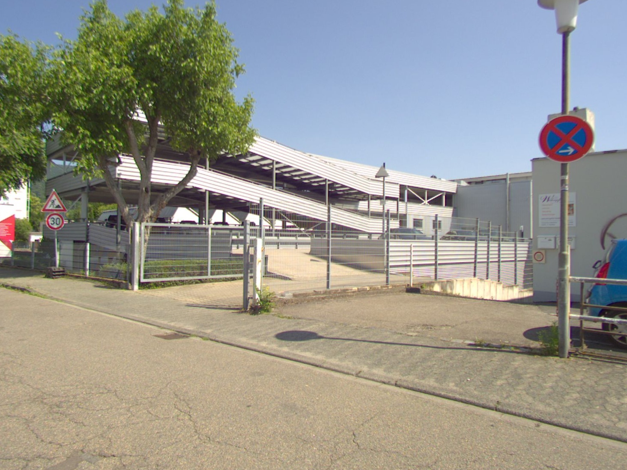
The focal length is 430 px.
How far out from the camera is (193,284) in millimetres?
13296

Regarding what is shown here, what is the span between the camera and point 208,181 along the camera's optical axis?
949 inches

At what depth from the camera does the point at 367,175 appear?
41.4 m

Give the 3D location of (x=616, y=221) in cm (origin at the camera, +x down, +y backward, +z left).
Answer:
(-31, -1001, -669)

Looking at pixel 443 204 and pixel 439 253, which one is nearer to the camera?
pixel 439 253

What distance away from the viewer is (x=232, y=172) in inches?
1458

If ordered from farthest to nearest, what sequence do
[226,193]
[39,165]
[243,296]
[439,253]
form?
[39,165]
[226,193]
[439,253]
[243,296]

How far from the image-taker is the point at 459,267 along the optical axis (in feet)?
48.3

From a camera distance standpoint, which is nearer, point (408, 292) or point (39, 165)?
point (408, 292)

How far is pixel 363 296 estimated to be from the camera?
10.9 metres

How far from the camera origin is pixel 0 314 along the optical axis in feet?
26.3

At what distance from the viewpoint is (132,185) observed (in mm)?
23045

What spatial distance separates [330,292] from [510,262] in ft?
33.4

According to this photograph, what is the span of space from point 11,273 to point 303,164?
1845 cm

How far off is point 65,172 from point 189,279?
20707 mm

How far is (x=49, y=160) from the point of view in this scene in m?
31.1

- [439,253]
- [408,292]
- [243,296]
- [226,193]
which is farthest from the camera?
[226,193]

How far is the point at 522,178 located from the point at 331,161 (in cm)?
3244

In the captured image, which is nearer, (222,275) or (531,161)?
(531,161)

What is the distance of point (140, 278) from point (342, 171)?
22.7 meters

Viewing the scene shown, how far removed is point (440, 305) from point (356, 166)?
31.6 meters

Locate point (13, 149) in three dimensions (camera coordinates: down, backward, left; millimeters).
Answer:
(-5859, -28373, 20994)

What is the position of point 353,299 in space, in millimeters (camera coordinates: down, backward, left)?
(1510, -10387, -955)
